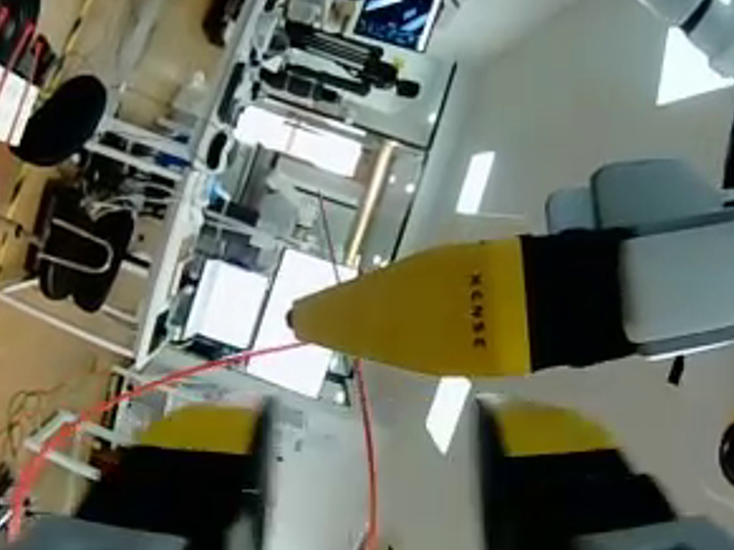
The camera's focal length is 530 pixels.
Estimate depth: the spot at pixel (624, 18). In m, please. 2.800 m
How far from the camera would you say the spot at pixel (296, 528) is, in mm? 5089 mm
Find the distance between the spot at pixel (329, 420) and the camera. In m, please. 5.025 m
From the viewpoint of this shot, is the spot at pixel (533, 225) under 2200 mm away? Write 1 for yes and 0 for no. 0
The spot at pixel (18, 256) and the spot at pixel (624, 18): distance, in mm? 3652 mm
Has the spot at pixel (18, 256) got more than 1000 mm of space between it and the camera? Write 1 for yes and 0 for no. 1
